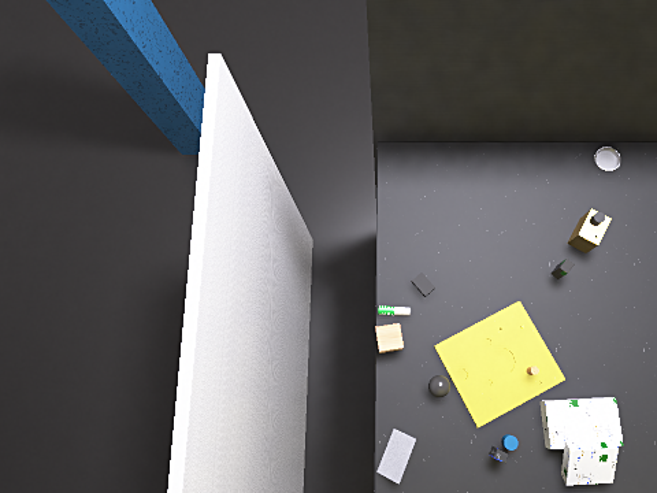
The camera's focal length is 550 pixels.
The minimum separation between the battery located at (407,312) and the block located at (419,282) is 1.5 inches.
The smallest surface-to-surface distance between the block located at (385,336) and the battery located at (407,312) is 0.8 inches.
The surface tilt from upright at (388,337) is 90°.
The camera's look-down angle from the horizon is 75°.
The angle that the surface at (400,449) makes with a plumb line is 58°.
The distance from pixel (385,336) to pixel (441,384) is 5.6 inches.
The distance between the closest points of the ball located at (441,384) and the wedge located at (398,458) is 3.5 inches.
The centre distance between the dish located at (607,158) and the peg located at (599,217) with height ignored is 6.8 inches.
